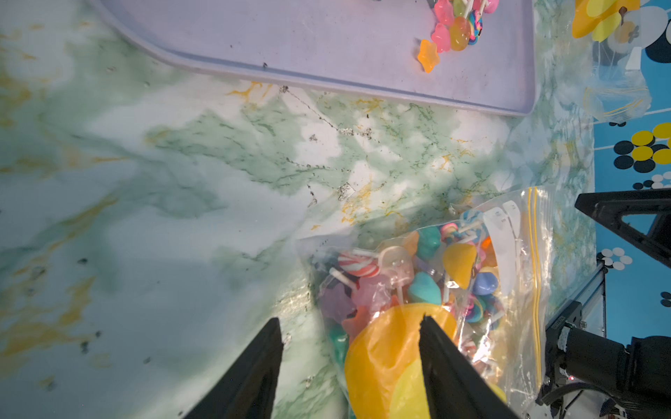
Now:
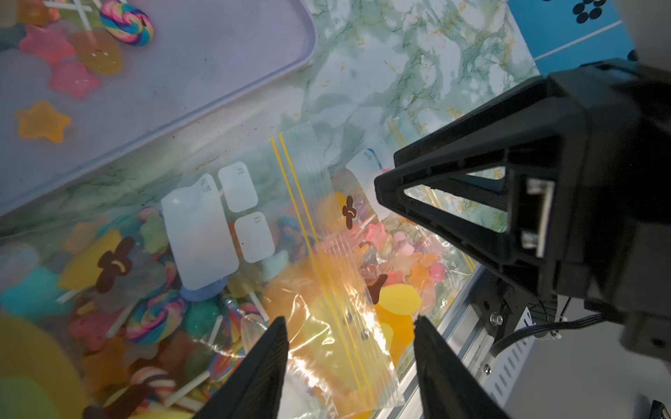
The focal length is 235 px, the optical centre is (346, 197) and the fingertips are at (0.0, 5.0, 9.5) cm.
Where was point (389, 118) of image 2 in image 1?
[533, 184]
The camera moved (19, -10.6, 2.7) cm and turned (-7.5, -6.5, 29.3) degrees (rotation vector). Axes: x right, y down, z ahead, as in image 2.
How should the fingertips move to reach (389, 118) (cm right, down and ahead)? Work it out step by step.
In image 1: (533, 184)
Lens distortion: small
Corrected for the turn = (533, 184) rotated by (7.5, 6.5, -29.3) degrees = (546, 39)
Disparity in x = 546 − 389 = 157 px
Pixels from centre = 546 − 346 = 200 px
Depth = (focal length × move right − pixels from centre × move ahead) / disparity = (235 × 19 − 200 × 2.7) / 157 = (4465 − 540) / 157 = 3925 / 157 = 25.0 cm
Right of the camera ≈ 4.6 cm
Down from the camera ≈ -7.8 cm
From the fingertips = (right, down, depth) − fingertips = (4.6, -7.8, 25.0) − (0.0, 5.0, 9.5) = (4.6, -12.8, 15.5) cm
Between the fingers? no
